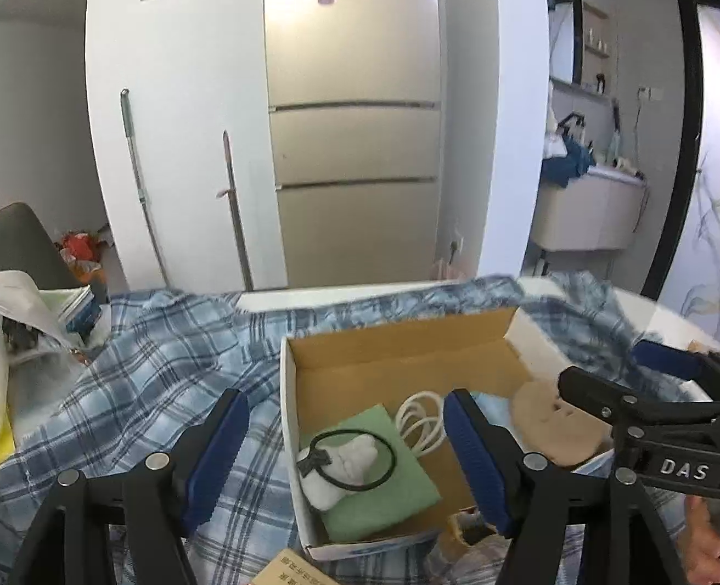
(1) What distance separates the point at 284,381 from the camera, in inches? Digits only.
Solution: 9.4
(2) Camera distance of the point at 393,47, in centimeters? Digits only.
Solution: 80.4
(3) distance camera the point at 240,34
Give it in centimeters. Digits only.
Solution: 105.0
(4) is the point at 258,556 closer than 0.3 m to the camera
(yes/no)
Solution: Yes.
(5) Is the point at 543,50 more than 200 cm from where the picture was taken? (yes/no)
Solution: No.
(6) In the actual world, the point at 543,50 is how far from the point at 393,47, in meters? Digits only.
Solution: 0.628
